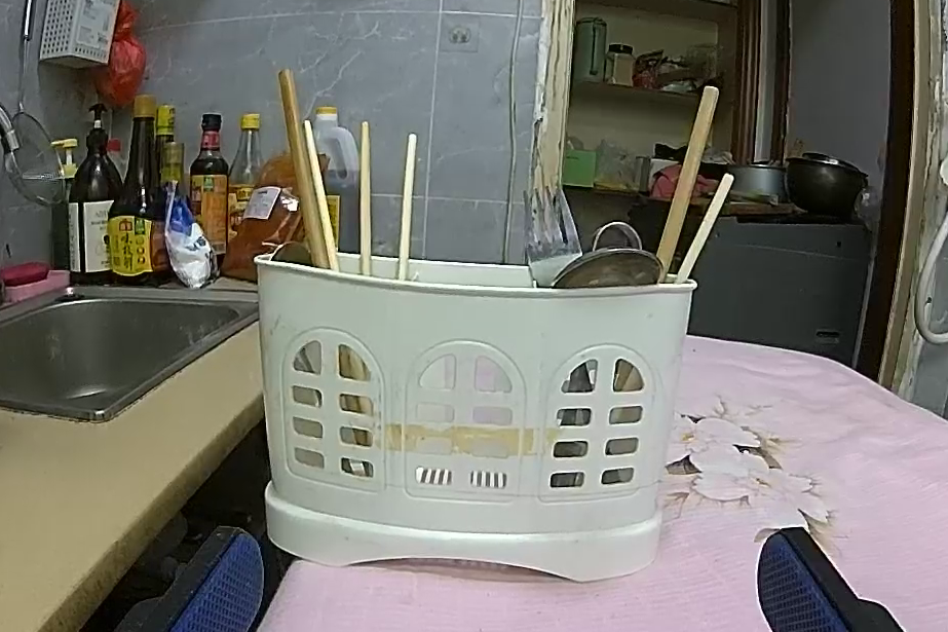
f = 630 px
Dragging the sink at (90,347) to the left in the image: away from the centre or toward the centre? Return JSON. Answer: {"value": "away from the centre"}
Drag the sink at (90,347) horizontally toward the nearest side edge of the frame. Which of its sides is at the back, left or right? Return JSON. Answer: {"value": "right"}
